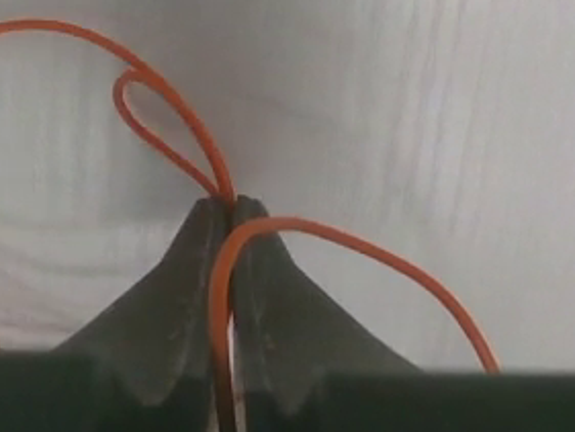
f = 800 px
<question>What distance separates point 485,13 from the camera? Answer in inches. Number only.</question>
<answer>5.7</answer>
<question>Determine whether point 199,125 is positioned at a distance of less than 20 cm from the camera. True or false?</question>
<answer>True</answer>
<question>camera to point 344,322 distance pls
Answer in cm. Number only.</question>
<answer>9.2</answer>
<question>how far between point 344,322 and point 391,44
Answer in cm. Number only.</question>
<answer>7.0</answer>
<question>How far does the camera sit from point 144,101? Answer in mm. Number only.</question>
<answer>149</answer>
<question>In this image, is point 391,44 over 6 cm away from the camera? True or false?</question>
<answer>True</answer>
